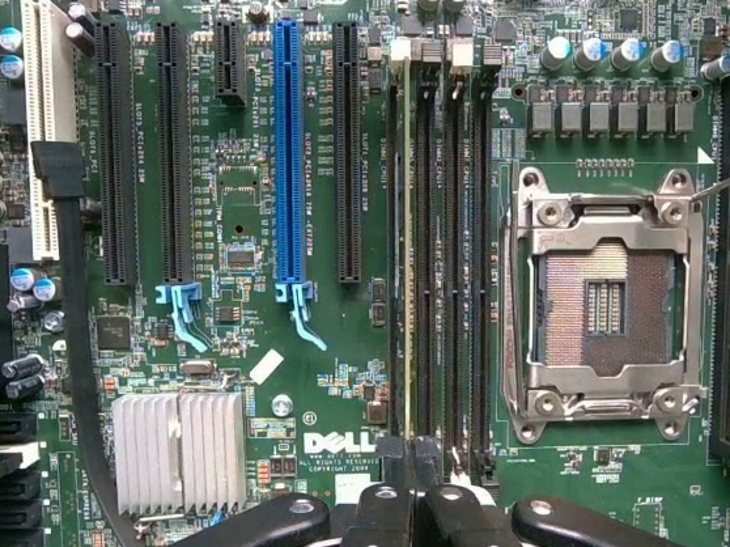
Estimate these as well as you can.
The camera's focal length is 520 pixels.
Input: From this vantage point, how far off is pixel (567,24) in inches?
Output: 7.5
Input: Quick check: how far is pixel (147,271) from pixel (504,309) in inches?
Output: 5.2
Input: Could you estimate how far pixel (381,20) is from the camera in inches?
Output: 7.5
Input: What distance separates pixel (622,223) from the camera in inches?
Output: 7.4
Input: Estimate the distance from the camera to pixel (147,271). In inches, please.
Output: 7.5
Input: Estimate depth: pixel (148,145). In inches, please.
Output: 7.5
Input: depth of pixel (126,343)
In inches, please.
Output: 7.5
Input: the depth at pixel (504,309) in inches?
Output: 7.5
